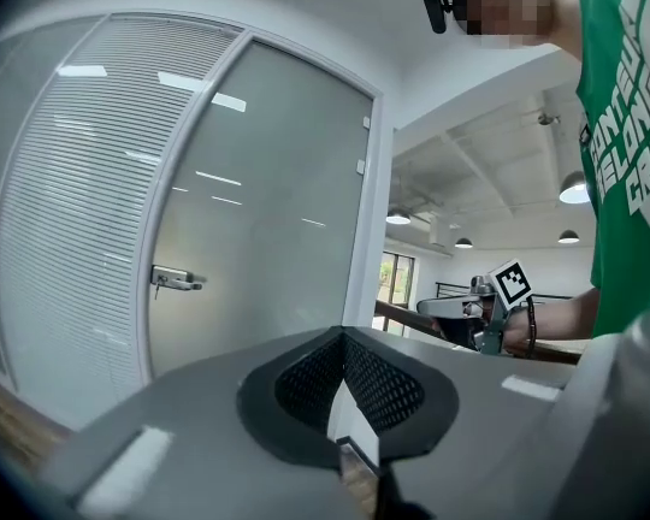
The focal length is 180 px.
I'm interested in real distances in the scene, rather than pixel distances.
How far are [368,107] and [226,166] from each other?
87.4 cm

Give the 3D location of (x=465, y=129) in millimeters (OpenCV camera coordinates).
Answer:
(1929, -1788, 1701)

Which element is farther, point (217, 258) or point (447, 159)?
point (447, 159)

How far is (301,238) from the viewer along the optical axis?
77.1 cm

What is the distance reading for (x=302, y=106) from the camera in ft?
2.315

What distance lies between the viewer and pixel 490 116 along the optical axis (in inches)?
52.90

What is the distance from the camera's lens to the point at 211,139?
585 mm

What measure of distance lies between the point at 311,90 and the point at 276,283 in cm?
96.7

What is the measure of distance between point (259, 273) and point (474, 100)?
129.6 centimetres

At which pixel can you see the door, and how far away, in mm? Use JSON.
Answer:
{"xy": [259, 213], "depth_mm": 698}

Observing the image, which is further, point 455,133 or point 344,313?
point 455,133

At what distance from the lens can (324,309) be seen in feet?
2.731

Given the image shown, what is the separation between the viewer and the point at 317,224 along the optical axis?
792mm

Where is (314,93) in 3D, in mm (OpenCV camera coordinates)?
(-74, -853, 716)

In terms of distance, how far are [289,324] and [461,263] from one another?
5699 millimetres

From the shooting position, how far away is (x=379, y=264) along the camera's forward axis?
88.1cm

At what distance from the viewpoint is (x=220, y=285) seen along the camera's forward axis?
0.664 m
